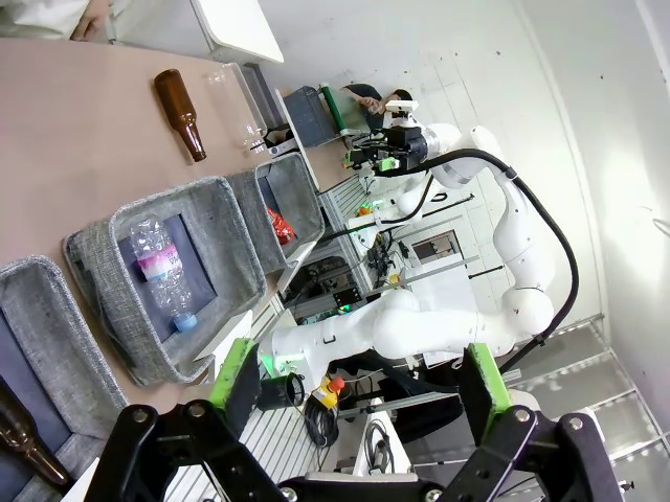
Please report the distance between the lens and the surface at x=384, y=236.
The surface at x=384, y=236 sits about 245 cm away.
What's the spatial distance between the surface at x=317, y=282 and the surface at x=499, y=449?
Roughly 239 cm in a straight line.
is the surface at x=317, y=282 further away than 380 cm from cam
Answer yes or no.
no
